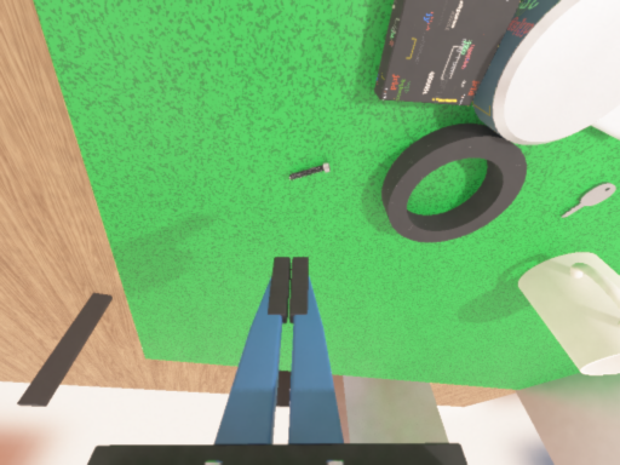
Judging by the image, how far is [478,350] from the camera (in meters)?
0.529

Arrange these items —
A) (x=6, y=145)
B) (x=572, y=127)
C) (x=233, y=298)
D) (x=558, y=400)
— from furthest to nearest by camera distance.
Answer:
1. (x=6, y=145)
2. (x=558, y=400)
3. (x=233, y=298)
4. (x=572, y=127)

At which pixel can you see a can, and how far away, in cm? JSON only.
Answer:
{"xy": [552, 70], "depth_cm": 13.3}

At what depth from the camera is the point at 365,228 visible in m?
0.263

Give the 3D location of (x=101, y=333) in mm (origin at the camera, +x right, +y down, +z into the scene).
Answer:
(-1776, 860, 2082)

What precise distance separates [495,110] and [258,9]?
153 mm

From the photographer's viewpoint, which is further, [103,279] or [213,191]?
[103,279]

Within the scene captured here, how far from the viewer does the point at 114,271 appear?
4.887ft

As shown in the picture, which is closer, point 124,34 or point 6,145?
point 124,34

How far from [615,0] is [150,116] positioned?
0.267 meters

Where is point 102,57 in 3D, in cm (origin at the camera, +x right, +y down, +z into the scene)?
(-13.0, -10.9, 15.3)

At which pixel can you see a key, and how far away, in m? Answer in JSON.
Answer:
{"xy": [592, 196], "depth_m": 0.236}

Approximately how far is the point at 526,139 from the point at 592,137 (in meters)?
0.095

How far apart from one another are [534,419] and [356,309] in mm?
821

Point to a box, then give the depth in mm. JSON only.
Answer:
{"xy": [441, 49], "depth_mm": 138}

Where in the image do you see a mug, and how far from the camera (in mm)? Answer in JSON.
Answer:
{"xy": [579, 308], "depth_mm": 270}

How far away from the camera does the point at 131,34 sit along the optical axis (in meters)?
0.146

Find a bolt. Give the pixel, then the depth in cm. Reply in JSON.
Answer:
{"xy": [310, 171], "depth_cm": 20.5}

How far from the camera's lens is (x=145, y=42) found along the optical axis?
14.8 centimetres

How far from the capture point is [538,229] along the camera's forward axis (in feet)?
0.887

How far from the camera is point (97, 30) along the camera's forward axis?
14.4 centimetres

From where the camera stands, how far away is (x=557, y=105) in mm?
146
